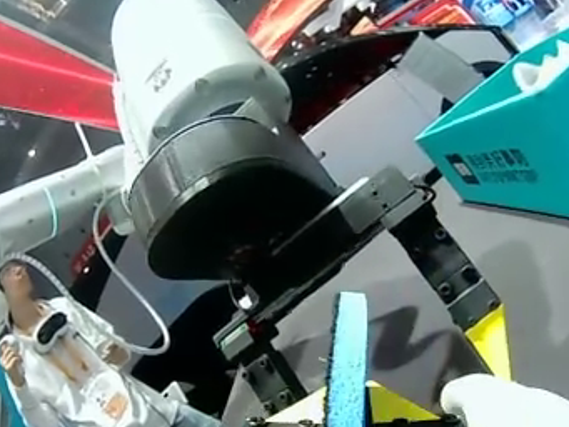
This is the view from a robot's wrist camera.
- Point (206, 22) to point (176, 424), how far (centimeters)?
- 131.1 cm
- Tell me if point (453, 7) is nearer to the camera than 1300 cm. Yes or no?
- yes
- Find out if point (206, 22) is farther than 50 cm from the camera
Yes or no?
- no
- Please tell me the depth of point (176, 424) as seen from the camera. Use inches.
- 43.4 in
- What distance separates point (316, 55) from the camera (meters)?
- 2.419 m
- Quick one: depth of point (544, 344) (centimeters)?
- 19.1 cm
